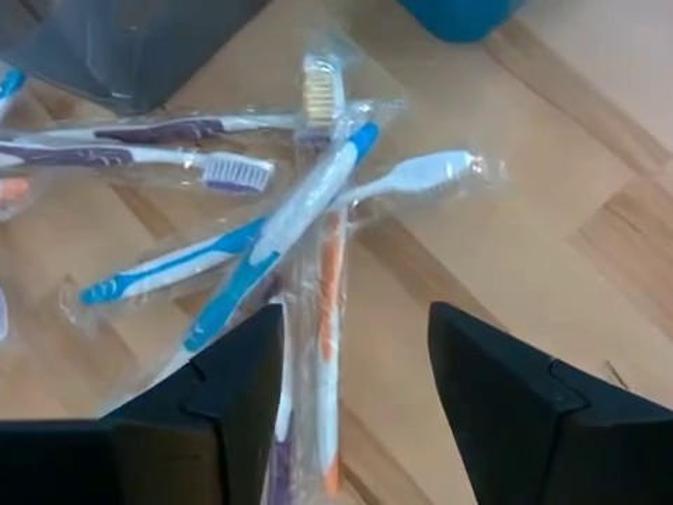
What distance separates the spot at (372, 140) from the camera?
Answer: 196 millimeters
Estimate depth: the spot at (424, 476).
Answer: 191 millimeters
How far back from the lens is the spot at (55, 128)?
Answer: 217 millimeters
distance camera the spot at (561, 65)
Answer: 200 millimeters
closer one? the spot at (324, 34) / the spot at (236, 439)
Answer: the spot at (236, 439)
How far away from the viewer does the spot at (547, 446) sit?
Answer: 61 millimeters
